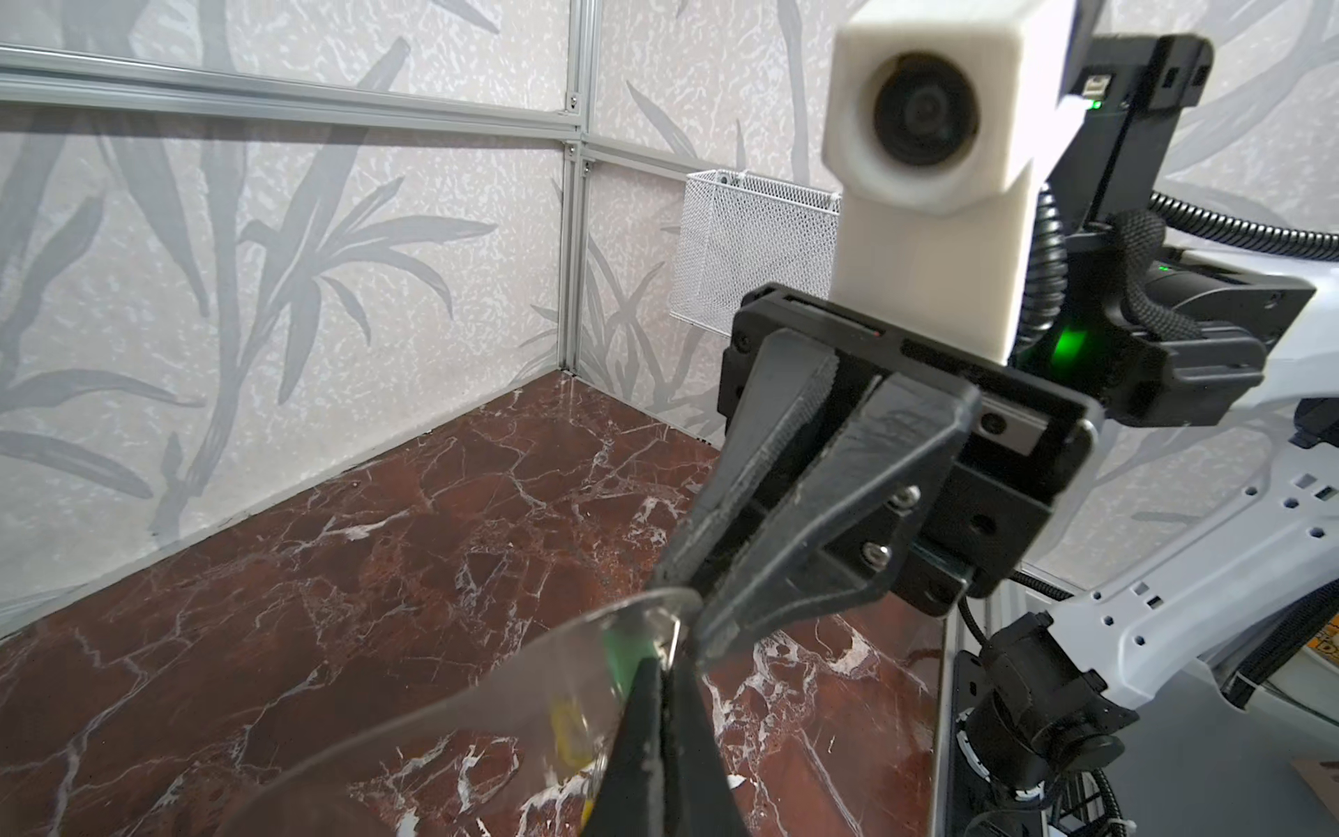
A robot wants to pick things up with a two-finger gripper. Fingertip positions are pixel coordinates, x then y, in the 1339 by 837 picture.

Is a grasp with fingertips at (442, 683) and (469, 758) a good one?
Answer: Yes

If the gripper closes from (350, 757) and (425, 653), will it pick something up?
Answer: No

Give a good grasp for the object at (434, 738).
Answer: [[409, 784], [477, 674]]

